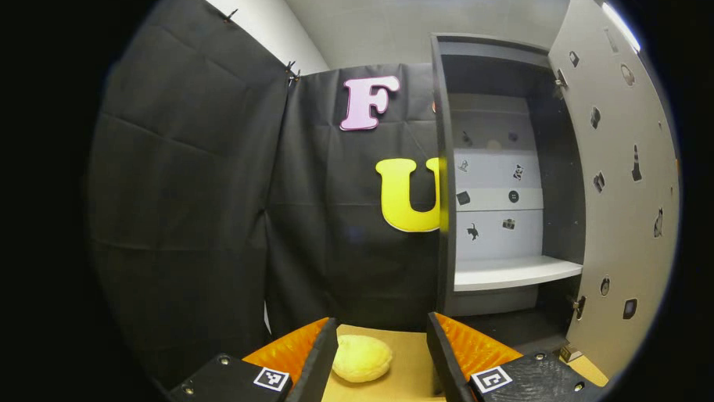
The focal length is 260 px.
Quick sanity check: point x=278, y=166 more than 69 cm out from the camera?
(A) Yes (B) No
(A) Yes
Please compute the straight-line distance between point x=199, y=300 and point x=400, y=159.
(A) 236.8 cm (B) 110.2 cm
(B) 110.2 cm
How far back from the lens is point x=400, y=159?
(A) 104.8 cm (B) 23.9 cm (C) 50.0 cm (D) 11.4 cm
(A) 104.8 cm
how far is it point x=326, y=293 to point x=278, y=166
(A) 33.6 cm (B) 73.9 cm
(B) 73.9 cm
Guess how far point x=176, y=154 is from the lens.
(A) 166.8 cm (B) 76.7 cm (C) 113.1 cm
(B) 76.7 cm
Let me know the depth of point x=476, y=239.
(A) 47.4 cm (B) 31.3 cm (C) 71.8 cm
(C) 71.8 cm
